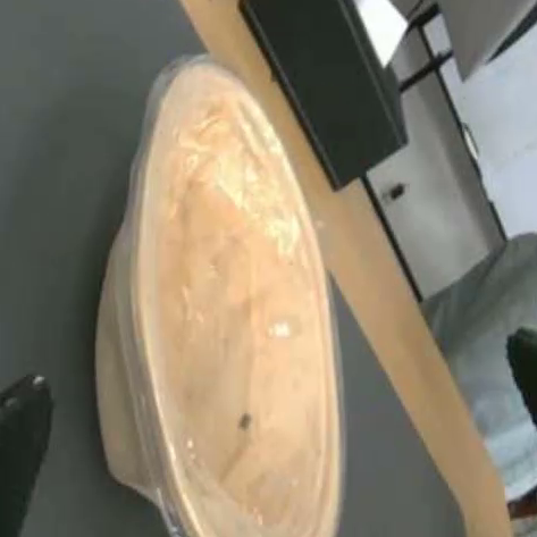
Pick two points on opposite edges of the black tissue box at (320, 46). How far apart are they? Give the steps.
Physical span ≈ 9.6 cm
Edge pixels: (272, 67), (365, 27)
Apparent span = √((365 − 272)² + (67 − 27)²) = 101 px
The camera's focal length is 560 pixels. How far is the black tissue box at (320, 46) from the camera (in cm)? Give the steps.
Distance from the camera = focal length × physical span / apparent span = 560 × 9.6 / 101 = 53.2 cm
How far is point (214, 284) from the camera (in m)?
0.291
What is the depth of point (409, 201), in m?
2.948
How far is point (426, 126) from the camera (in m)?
2.734
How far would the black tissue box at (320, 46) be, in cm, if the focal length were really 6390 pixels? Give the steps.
Distance from the camera = focal length × physical span / apparent span = 6390 × 9.6 / 101 = 607.4 cm
